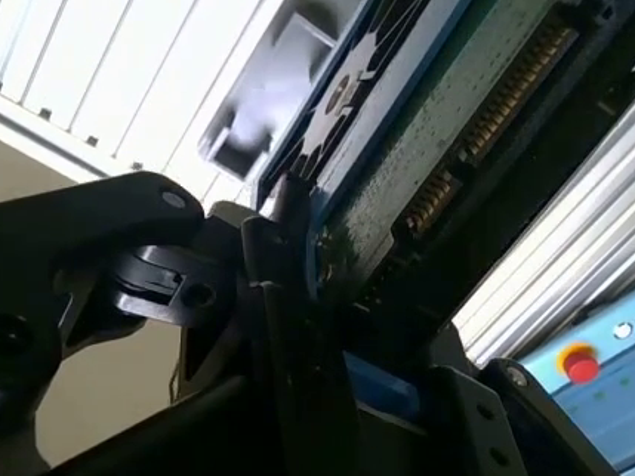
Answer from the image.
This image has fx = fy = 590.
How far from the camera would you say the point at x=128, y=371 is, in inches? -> 64.6
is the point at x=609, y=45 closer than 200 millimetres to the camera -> Yep
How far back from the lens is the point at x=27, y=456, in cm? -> 6.6
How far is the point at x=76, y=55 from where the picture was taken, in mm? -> 448
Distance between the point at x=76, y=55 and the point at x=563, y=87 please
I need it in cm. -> 43.4
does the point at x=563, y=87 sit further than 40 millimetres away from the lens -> Yep
